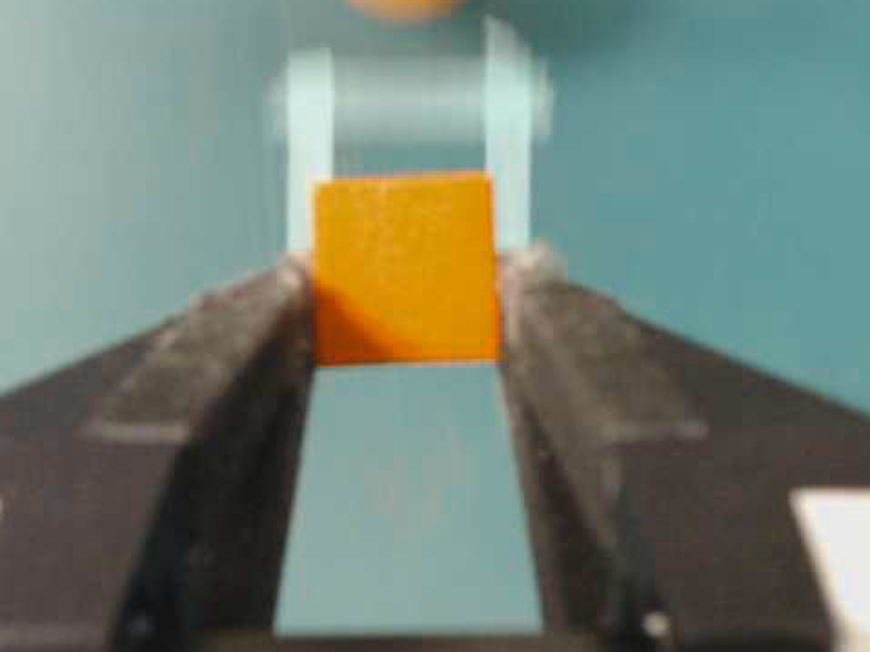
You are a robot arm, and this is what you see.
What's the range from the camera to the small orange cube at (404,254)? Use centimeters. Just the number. 15.4
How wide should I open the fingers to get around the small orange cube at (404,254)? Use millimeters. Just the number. 24
